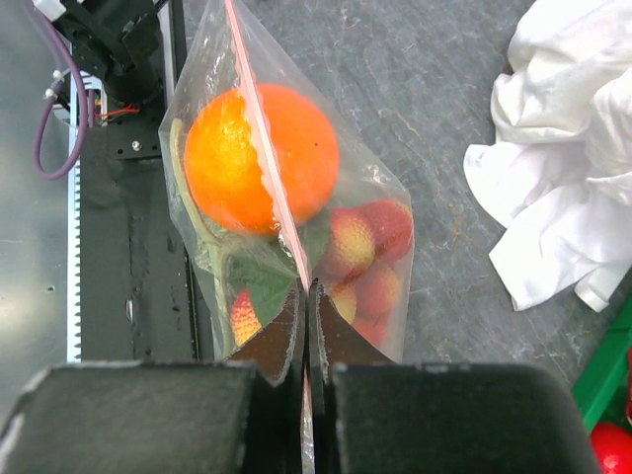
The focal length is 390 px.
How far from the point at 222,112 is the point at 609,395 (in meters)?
0.43

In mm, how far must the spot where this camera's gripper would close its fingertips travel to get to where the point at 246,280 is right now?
47

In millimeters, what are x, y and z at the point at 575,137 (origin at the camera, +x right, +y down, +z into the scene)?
(252, -97, 368)

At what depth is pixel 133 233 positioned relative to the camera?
1.434ft

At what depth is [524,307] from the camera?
43.6 cm

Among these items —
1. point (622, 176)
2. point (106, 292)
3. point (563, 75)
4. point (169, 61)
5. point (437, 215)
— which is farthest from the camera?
point (169, 61)

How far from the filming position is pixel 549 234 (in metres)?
0.45

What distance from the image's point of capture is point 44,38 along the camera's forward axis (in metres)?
0.50

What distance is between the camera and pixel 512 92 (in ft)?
1.51

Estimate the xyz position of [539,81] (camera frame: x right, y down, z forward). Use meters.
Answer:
(0.239, -0.166, 0.405)

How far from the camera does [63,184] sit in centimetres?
44.9

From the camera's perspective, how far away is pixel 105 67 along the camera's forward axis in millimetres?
378

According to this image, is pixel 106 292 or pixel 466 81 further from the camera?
pixel 466 81

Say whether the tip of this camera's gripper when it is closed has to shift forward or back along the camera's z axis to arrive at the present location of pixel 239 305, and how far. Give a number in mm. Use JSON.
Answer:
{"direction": "forward", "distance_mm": 34}

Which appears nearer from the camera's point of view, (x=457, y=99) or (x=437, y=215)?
(x=437, y=215)

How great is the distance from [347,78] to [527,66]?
221mm

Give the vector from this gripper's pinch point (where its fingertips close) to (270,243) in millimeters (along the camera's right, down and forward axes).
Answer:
(-18, -18, 30)

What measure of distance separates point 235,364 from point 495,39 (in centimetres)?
66.6

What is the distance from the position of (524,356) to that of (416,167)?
0.836ft

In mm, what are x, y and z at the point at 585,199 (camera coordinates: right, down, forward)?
(305, -43, 430)

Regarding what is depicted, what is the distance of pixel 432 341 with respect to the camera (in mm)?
428

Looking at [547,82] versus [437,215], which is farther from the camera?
[437,215]

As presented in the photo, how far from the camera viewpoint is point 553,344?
43.7 centimetres

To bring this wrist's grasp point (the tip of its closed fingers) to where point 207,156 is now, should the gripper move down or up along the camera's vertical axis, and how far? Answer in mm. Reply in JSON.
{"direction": "up", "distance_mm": 56}

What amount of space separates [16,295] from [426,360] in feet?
1.47

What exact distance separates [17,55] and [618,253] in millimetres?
771

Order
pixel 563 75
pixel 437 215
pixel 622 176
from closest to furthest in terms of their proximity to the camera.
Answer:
pixel 622 176 < pixel 563 75 < pixel 437 215
